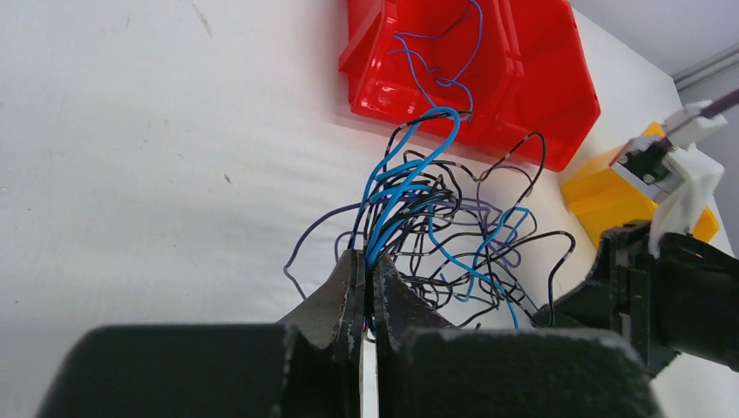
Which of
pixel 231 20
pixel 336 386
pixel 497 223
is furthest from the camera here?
pixel 497 223

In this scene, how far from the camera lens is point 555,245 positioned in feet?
1.279

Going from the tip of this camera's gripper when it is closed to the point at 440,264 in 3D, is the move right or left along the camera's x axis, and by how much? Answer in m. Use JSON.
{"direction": "right", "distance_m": 0.058}

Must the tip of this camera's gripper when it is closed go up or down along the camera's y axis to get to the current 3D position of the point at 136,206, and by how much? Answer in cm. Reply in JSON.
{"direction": "up", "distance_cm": 2.2}

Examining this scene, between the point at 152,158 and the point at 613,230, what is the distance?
30.4 cm

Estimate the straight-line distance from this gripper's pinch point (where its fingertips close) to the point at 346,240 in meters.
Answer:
0.121

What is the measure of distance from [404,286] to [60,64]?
24.3 cm

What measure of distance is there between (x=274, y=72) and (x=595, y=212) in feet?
1.161

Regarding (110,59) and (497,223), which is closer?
(110,59)

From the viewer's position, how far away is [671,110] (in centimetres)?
69.6

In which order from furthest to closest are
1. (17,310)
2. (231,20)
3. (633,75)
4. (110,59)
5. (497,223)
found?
(633,75) > (497,223) > (231,20) > (110,59) > (17,310)

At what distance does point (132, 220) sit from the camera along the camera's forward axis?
20.7 centimetres

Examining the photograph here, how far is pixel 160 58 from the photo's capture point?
24.3 centimetres

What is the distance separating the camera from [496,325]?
317mm

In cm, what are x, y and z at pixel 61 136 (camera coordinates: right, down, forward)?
(-16.8, -4.2, 20.2)

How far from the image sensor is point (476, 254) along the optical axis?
0.326 m

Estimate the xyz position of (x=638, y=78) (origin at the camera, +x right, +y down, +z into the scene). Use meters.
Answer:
(0.482, -0.242, 0.658)

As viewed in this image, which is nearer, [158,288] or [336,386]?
[336,386]

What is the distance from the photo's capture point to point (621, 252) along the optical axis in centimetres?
23.9

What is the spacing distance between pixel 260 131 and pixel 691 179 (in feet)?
0.906

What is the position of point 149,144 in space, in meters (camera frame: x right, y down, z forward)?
(-0.133, -0.042, 0.223)

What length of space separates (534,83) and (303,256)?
1.101 feet

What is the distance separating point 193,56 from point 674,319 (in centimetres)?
35.1

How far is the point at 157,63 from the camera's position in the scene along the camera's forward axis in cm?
24.1

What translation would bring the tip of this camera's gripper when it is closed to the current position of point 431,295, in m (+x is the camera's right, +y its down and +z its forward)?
(0.049, 0.046, 0.142)

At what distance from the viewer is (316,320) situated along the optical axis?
0.078 meters

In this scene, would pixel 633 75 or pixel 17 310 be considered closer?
pixel 17 310
